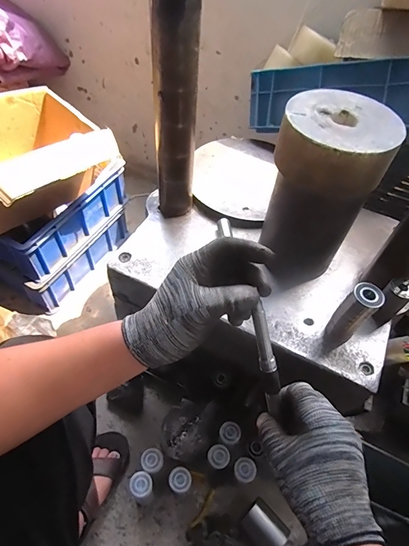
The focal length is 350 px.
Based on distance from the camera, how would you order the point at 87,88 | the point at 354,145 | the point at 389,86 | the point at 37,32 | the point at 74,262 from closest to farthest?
the point at 354,145, the point at 389,86, the point at 74,262, the point at 37,32, the point at 87,88

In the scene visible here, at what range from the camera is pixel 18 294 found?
102.8cm

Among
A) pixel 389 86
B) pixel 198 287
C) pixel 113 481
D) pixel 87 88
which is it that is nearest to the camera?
pixel 198 287

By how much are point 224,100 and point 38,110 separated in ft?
1.783

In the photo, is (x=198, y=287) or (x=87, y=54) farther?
(x=87, y=54)

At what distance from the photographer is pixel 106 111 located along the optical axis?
1295 millimetres

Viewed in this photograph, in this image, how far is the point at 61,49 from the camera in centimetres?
118.0

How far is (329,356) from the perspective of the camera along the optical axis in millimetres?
516

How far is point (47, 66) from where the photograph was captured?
45.93 inches

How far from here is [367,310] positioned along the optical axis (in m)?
0.465

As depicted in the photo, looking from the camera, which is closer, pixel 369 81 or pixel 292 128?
pixel 292 128

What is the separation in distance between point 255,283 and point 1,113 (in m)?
0.783

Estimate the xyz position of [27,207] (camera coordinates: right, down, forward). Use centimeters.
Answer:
(-40.4, -15.0, 79.6)

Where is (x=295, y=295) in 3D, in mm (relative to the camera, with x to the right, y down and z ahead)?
(151, 37, 577)

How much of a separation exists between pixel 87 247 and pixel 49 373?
73.1 cm

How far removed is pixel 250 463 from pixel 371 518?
44.5 cm

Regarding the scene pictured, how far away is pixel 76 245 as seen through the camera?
3.194 feet

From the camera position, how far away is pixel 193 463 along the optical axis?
0.794m

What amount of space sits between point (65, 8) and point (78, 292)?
2.891 ft

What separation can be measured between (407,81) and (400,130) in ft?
0.917

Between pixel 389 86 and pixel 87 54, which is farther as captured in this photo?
pixel 87 54

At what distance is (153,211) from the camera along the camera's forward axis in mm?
673

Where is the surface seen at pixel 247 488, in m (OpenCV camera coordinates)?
(0.097, 0.482, 0.779)
